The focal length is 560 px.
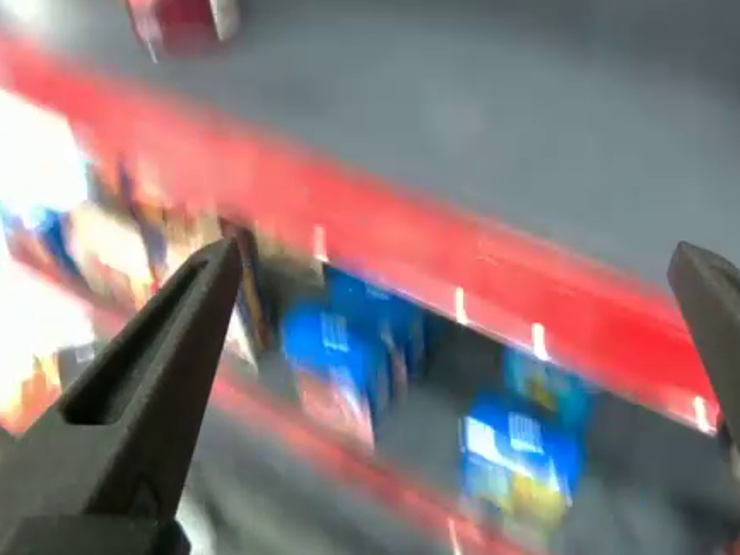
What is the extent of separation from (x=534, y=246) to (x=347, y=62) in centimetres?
15.2

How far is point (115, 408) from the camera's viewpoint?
8.7cm

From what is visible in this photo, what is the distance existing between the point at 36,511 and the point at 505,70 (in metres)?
0.276

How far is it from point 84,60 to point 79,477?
318 millimetres

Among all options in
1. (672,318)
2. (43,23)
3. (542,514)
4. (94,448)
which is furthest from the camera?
(542,514)

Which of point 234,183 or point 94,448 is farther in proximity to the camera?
point 234,183

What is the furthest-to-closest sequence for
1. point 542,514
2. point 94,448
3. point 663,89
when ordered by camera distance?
point 542,514
point 663,89
point 94,448

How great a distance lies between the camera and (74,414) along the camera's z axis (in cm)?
8.3

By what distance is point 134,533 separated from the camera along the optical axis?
64mm

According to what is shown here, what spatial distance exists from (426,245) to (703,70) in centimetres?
17.1

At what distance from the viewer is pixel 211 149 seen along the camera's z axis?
287mm

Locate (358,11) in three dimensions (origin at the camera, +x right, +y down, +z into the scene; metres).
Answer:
(-0.006, -0.157, 0.330)

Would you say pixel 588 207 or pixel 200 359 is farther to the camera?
pixel 588 207

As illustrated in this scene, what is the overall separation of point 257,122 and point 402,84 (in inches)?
2.95

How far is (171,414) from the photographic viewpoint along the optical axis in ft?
0.298

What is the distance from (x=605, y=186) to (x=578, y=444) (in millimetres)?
296

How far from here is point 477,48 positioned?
29.7 cm

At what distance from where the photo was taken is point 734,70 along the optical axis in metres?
0.266

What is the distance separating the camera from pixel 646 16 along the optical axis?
0.993ft

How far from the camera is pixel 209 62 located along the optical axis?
1.020 ft

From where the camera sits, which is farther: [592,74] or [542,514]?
[542,514]

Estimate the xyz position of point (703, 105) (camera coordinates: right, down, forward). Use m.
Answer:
(0.160, -0.083, 0.253)

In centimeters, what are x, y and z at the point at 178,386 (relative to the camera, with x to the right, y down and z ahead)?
(-3.0, 1.8, 9.3)
